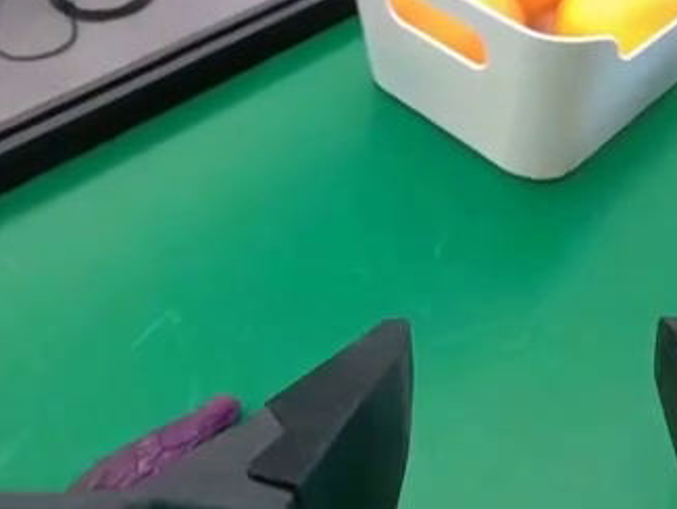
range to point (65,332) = 274 mm
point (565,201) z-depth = 289 mm
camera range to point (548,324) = 251 mm
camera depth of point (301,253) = 286 mm
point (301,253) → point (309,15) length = 153 mm
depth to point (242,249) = 290 mm
